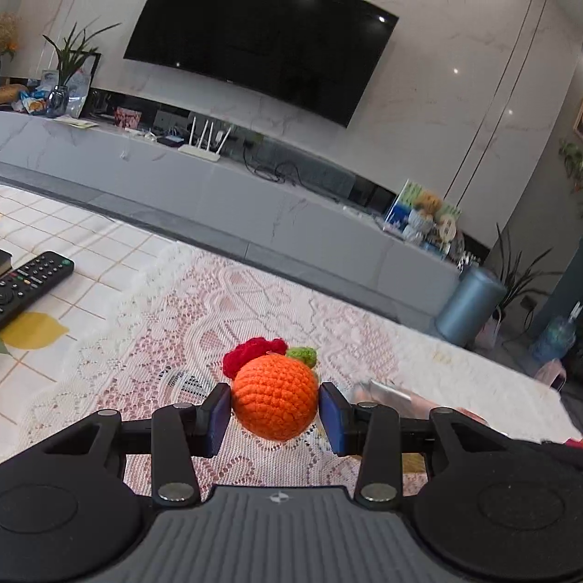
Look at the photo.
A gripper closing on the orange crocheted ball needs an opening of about 3.5 centimetres.
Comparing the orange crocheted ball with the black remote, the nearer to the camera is the orange crocheted ball.
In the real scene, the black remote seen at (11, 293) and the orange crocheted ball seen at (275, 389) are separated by 26.1 centimetres, point to point.
